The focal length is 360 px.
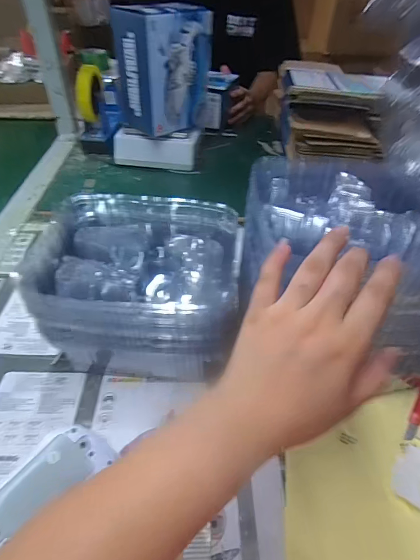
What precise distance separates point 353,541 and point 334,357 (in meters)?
0.218

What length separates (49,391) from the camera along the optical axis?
393 mm

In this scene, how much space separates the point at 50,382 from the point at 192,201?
0.859 feet

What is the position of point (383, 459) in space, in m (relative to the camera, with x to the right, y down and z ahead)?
(0.172, 0.177, 0.349)

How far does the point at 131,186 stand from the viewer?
0.726 metres

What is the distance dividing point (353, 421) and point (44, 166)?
0.776m

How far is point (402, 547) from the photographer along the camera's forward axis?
0.294 meters

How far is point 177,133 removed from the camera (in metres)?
0.788

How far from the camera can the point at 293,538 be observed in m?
0.297

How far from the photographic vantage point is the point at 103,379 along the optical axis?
0.405 metres

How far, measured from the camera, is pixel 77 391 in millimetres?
393

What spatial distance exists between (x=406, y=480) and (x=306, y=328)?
25.1 cm

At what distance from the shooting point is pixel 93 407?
38.0 cm

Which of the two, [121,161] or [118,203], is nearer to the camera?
[118,203]

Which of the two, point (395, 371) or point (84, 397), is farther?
point (84, 397)

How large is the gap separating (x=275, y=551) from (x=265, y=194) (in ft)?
1.034

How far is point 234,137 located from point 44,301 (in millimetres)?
823

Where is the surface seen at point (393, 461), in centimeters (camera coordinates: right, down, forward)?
(18.0, 17.8, 34.6)

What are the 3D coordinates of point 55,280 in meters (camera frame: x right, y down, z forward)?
(-0.156, 0.001, 0.364)

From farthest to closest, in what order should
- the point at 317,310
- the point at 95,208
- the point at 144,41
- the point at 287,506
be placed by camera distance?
the point at 144,41, the point at 95,208, the point at 287,506, the point at 317,310

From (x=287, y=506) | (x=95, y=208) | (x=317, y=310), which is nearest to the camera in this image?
(x=317, y=310)

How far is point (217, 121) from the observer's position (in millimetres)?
938
